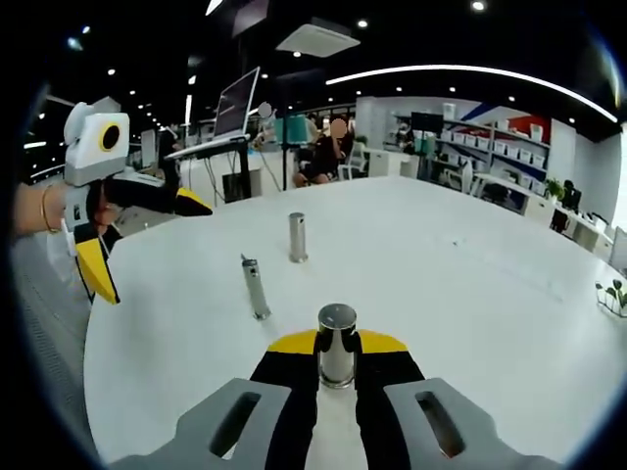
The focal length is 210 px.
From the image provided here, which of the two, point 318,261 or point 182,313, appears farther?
point 318,261

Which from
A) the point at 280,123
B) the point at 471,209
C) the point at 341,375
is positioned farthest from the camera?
the point at 280,123

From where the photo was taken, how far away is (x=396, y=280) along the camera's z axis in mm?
245

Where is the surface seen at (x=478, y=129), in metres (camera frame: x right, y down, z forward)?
(3.635, -2.617, 3.439)

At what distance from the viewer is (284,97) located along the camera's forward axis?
150.9cm

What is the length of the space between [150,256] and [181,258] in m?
0.080

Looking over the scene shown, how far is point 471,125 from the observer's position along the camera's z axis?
3.534 meters

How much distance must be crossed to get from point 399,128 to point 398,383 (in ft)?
18.590

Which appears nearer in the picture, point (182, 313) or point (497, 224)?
point (182, 313)

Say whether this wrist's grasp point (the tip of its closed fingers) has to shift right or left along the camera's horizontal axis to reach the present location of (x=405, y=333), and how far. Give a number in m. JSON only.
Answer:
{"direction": "right", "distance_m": 0.070}

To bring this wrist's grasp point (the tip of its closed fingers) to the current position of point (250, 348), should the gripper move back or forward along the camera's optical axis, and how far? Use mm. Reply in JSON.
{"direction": "forward", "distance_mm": 27}

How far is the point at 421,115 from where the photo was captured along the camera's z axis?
3082mm

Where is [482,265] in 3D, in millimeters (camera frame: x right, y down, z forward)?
(257, 44, 270)

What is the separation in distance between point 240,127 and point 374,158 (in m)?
3.191

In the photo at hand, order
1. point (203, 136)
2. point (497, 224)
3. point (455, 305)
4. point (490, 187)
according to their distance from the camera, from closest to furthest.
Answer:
point (455, 305)
point (497, 224)
point (490, 187)
point (203, 136)

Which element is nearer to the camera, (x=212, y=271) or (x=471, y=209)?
(x=212, y=271)

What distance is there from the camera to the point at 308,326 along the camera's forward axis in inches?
7.10

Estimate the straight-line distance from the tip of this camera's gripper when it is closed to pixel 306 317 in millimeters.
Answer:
71

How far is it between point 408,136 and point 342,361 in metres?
4.968

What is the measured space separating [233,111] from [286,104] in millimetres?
1235

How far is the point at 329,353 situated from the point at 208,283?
0.623 ft

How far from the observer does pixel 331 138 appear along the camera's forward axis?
7.377ft

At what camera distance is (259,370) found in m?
0.065

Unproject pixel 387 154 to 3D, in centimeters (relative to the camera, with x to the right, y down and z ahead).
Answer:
(100.8, -140.5, 312.9)

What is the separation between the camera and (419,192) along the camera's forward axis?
68.1 cm

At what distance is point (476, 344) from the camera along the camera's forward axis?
0.146m

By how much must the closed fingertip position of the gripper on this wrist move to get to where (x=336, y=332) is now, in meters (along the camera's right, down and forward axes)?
(0.001, -0.015, -0.029)
